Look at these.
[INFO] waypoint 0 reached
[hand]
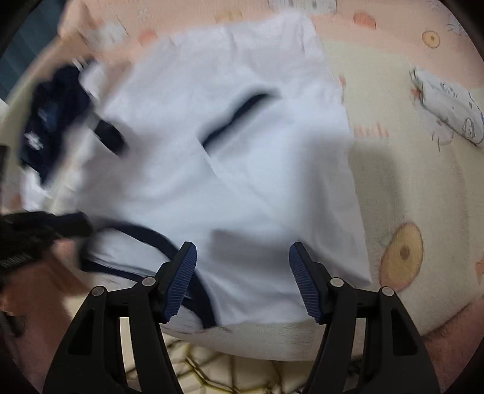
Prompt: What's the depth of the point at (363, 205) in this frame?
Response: 0.109 meters

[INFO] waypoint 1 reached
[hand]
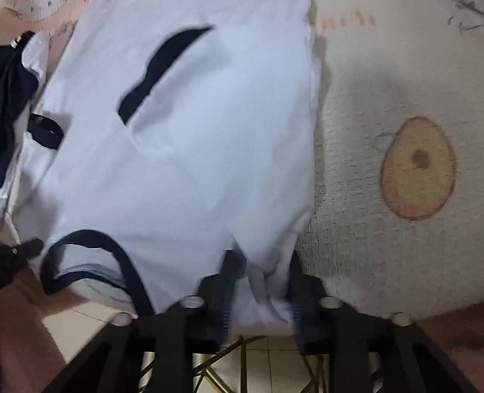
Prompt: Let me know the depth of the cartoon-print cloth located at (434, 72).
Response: 0.086 meters

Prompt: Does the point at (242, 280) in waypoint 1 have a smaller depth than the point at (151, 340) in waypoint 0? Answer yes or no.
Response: no

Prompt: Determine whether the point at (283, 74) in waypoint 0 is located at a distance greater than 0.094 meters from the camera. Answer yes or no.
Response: yes

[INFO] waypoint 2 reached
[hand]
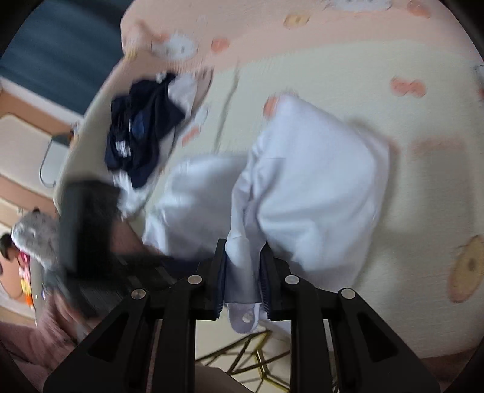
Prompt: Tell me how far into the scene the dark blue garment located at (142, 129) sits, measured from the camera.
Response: 0.340 meters

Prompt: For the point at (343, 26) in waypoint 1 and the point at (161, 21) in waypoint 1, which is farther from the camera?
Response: the point at (161, 21) in waypoint 1

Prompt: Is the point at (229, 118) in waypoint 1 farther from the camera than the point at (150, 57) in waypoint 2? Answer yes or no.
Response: no

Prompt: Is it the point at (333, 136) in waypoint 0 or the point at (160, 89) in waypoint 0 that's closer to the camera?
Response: the point at (333, 136) in waypoint 0

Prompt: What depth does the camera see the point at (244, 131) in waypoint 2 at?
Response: 0.262 meters

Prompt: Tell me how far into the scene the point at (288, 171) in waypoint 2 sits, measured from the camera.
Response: 0.127 meters

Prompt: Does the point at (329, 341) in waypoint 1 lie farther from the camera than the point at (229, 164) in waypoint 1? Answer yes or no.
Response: no

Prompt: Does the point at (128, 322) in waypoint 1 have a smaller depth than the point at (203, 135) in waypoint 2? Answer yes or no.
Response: yes

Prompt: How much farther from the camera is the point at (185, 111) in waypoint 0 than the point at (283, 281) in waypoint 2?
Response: 0.085 meters

